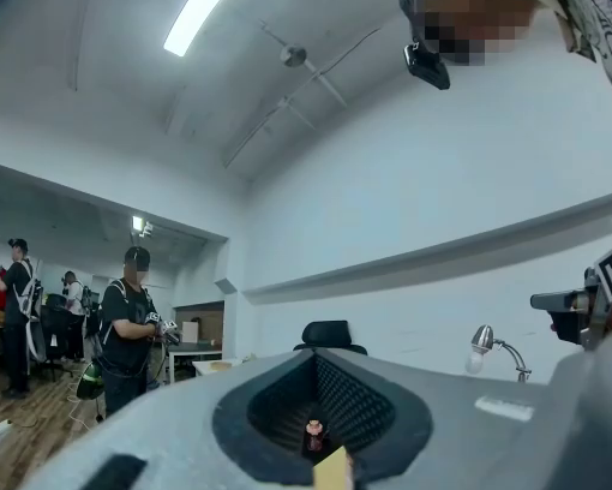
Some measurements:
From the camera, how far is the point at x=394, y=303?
0.96 m
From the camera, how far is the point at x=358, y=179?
1.23 m
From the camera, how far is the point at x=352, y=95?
1.48 m
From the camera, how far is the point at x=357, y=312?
1.11 m
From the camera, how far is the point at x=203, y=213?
1.95 m
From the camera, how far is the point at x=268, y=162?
2.31 m
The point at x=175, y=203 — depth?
1.74 m
